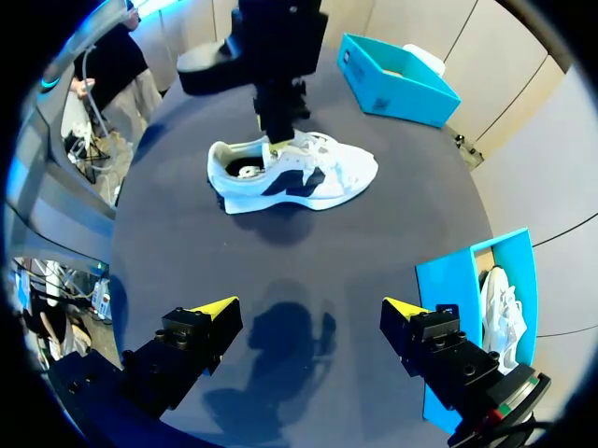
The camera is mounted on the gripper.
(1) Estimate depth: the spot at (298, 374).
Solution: Depth: 253 millimetres.
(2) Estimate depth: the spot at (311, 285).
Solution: Depth: 304 millimetres.
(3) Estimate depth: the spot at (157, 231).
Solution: Depth: 295 millimetres.
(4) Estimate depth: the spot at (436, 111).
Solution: Depth: 424 millimetres.
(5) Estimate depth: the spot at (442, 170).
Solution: Depth: 428 millimetres.
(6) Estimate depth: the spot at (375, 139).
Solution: Depth: 423 millimetres.
